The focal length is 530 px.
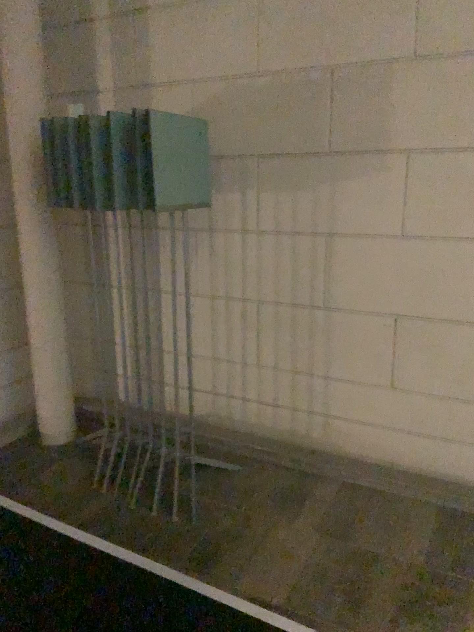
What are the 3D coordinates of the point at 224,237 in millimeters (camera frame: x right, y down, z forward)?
(-65, -416, 3033)

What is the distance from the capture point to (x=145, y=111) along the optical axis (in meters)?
2.32

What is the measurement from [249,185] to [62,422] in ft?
5.77

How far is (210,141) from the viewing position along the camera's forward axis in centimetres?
293

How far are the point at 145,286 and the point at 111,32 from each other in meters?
1.50

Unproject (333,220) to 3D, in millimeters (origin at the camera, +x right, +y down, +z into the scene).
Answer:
(503, -462, 2717)

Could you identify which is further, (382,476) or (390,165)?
(382,476)

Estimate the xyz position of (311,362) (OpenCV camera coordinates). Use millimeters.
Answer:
(422, 303, 2953)

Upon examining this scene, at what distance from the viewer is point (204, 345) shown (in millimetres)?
3256

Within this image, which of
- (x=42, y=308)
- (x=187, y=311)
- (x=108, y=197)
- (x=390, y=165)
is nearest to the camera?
(x=108, y=197)

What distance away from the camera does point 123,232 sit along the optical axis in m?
3.29

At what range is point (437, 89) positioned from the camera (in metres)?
2.36

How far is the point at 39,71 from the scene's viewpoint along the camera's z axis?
2746mm

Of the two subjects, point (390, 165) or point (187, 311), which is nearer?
point (390, 165)

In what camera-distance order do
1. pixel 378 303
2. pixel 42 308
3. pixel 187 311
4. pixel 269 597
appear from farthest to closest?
pixel 187 311 → pixel 42 308 → pixel 378 303 → pixel 269 597

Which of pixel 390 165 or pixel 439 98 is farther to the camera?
pixel 390 165

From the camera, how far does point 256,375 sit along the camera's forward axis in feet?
10.3

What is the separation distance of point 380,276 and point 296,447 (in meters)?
1.10

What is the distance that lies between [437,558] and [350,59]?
2264 millimetres

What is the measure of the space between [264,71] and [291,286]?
44.5 inches

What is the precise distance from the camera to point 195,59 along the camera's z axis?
2.88 meters

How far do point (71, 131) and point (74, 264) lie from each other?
1229mm

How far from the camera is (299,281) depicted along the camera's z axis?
288 cm
